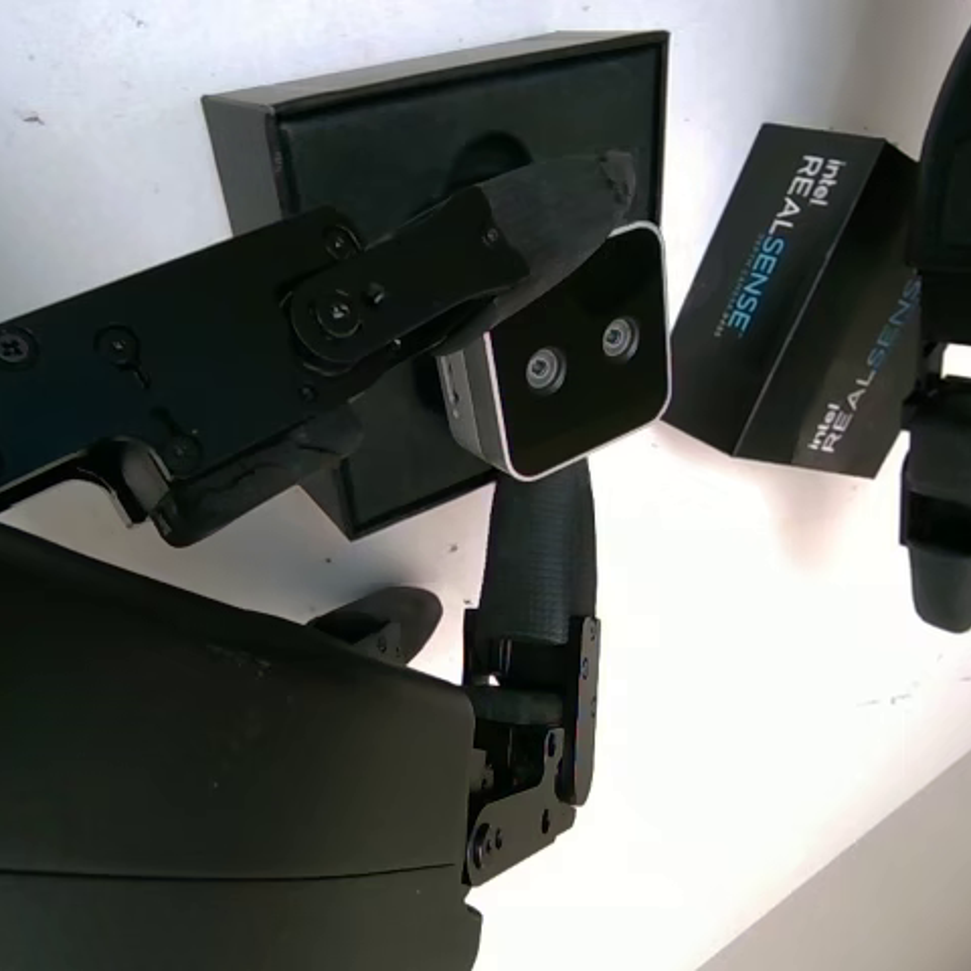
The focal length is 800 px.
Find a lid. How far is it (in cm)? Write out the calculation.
Location: (798, 304)
Edges: (779, 465), (833, 131)
Size in pixels = sqrt((833 - 779)**2 + (465 - 131)**2) = 338 px
True size ~ 9.8 cm
Depth = focal length * true size / size in pixels = 800 * 9.8 / 338 = 23.2 cm
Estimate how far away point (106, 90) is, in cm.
15.0
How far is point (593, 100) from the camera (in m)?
0.158
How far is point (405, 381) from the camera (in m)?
0.163
